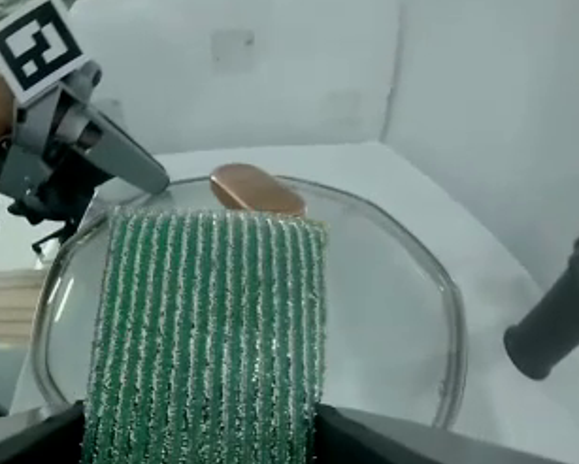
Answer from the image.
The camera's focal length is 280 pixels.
Pixel (389, 380) is how far from the camera?

168 millimeters, roughly.

Give me the depth of pixel (325, 172).

Roughly 361 millimeters.

How far off is pixel (0, 151) from pixel (178, 336)?

I get 238 millimeters.

What is the depth value of pixel (0, 151)?

Depth: 155 millimeters.

How much distance separates the camera from pixel (432, 266)?

236 millimeters.

Pixel (178, 336) or pixel (327, 38), which one's closer?

I'd say pixel (178, 336).

